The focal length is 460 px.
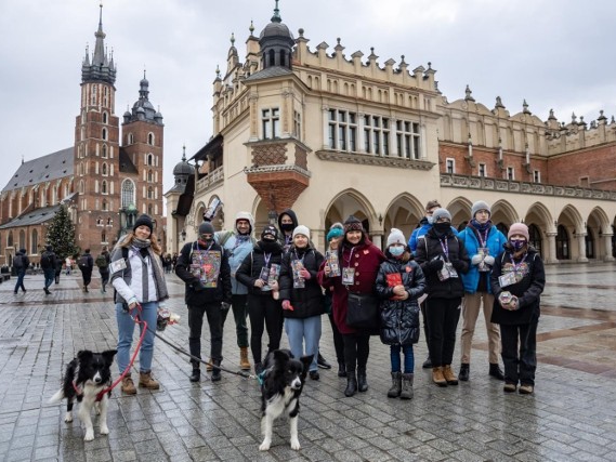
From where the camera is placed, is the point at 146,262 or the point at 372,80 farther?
the point at 372,80

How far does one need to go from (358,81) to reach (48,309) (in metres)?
18.7

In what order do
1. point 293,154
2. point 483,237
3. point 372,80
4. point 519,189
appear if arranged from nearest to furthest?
point 483,237
point 293,154
point 372,80
point 519,189

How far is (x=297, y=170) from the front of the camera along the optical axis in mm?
20877

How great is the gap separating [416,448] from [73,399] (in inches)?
113

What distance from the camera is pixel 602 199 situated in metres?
34.5

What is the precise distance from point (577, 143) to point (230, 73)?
2896cm

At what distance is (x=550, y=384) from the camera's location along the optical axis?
4806 millimetres

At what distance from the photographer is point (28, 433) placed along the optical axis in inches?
151

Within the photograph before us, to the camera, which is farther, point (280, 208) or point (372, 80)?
point (372, 80)

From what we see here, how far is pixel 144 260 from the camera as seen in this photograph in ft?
16.6

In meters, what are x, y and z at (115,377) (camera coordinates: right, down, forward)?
(-2.30, 1.74, 5.59)

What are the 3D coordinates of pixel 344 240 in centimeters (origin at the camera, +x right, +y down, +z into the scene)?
(38, 10, 482)

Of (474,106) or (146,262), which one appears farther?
(474,106)

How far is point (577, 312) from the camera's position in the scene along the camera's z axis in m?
9.61

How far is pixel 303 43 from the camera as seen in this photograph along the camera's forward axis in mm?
24074

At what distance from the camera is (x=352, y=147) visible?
24.6 m

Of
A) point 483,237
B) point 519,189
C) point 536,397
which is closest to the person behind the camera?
point 536,397

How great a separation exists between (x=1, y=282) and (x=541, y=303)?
28329mm

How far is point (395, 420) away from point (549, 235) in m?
32.6

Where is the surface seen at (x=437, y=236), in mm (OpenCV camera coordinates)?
(1445, 59, 5118)

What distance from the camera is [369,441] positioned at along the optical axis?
3.50 metres

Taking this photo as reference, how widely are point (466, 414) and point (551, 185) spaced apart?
32.9 metres
